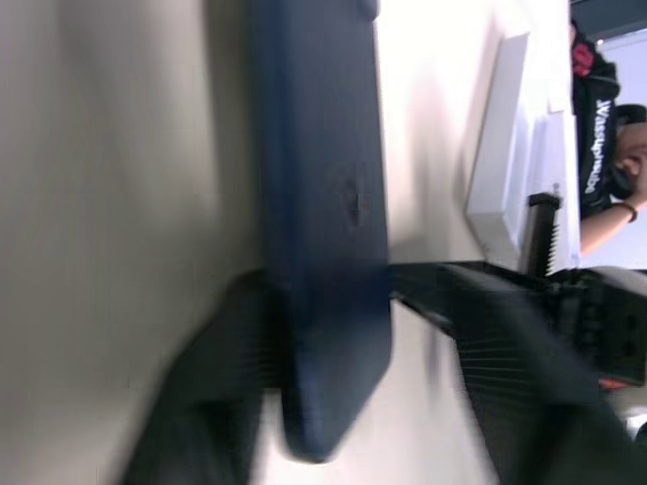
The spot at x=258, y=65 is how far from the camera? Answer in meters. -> 0.089m
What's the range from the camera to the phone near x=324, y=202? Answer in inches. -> 3.9in
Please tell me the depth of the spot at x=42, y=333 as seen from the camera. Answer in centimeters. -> 6.6cm
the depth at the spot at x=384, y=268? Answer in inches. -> 5.5in
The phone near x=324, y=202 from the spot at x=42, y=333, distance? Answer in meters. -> 0.063m
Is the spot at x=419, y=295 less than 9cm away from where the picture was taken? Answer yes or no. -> No
